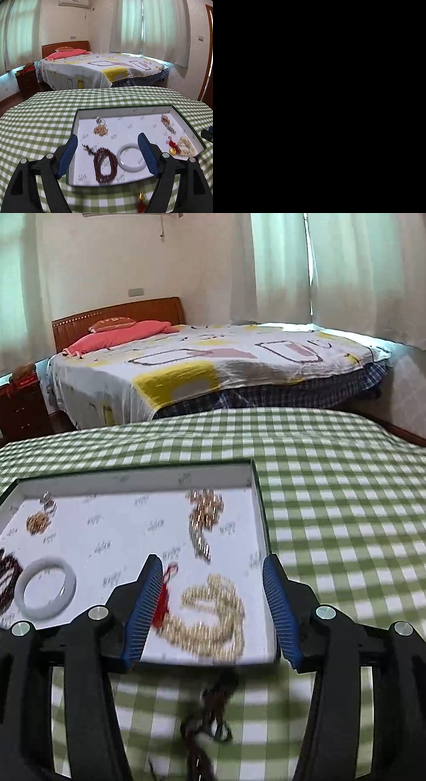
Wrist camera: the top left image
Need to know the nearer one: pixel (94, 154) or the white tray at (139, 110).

pixel (94, 154)

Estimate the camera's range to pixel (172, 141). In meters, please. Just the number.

0.212

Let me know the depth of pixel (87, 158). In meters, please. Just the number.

0.193

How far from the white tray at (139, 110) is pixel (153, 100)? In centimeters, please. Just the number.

13.6

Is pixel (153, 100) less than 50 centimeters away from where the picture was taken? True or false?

true

